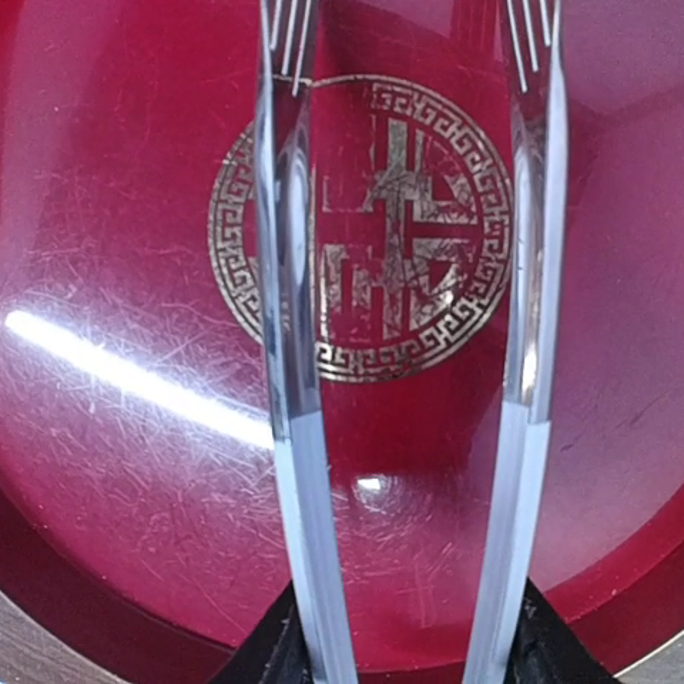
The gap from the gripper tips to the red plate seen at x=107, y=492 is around 3.5 in.
